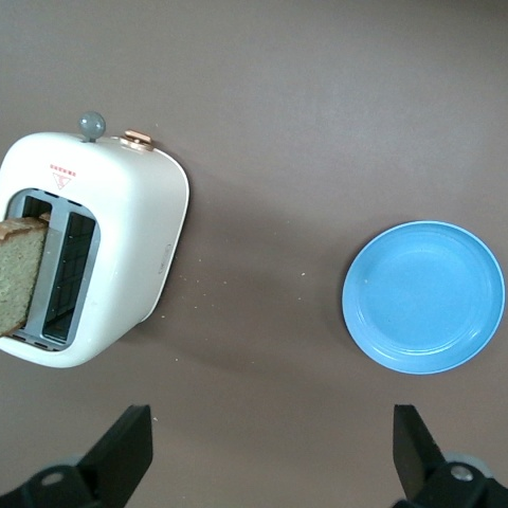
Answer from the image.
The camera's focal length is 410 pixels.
For the arm to point straight at the toaster seen at (111, 195), its up/down shift in the gripper's own frame is 10.0 cm up.
Along the gripper's pointing direction, the blue plate seen at (424, 288) lies ahead of the fingertips by 36.2 cm.
Relative to my fingers, the blue plate seen at (424, 288) is on my right.
